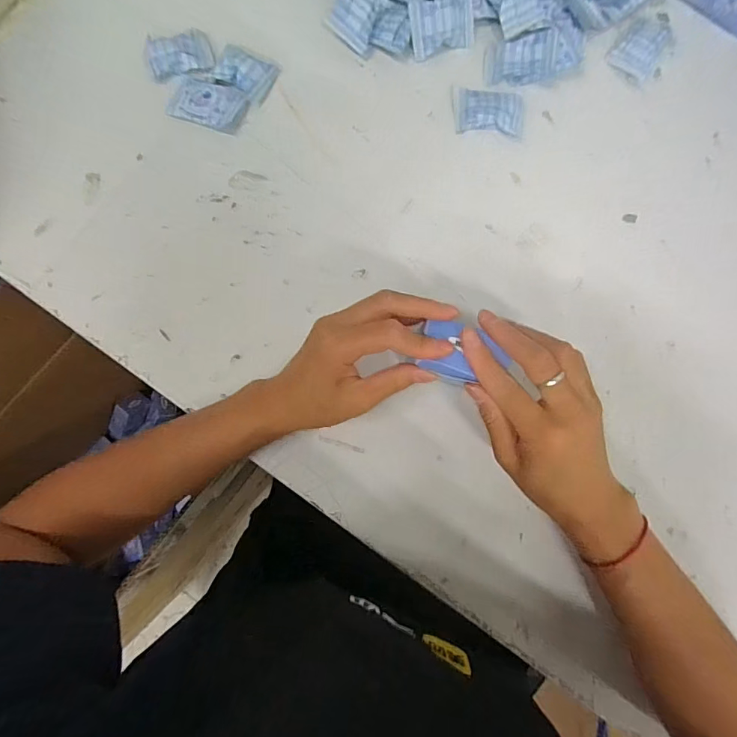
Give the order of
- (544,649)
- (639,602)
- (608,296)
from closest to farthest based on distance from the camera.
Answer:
1. (639,602)
2. (544,649)
3. (608,296)

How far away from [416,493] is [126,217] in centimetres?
34.8

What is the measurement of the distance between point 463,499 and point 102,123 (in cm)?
45.6

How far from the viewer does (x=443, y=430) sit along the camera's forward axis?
37.3 centimetres

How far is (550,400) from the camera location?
270mm

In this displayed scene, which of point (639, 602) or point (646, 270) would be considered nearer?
point (639, 602)

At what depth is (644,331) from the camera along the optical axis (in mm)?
392

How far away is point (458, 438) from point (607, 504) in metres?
0.121

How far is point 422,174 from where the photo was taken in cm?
40.1

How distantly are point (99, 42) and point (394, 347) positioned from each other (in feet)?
1.360

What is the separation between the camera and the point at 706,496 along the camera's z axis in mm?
377

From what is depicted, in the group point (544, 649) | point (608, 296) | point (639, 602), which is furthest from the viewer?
point (608, 296)

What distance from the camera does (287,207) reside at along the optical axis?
1.289ft

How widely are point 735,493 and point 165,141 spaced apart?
588 mm

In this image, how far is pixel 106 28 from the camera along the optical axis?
40.8 centimetres

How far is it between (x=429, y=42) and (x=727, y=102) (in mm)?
291

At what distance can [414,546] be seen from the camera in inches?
14.15

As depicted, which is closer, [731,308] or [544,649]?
[544,649]

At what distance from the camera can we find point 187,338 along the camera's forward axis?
14.74 inches

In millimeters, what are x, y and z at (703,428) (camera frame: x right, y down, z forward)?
(295, 53, 386)

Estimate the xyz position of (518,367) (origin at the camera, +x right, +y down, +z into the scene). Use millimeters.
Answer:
(96, -1, 281)

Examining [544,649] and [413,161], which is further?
[413,161]

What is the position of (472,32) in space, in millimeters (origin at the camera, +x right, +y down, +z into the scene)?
(98, -319, 416)
